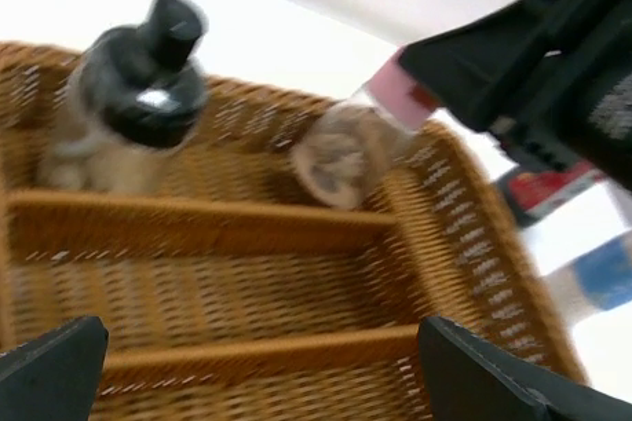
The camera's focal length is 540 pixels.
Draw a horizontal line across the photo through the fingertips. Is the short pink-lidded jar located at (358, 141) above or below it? above
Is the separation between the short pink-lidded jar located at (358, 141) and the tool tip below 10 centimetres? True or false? false
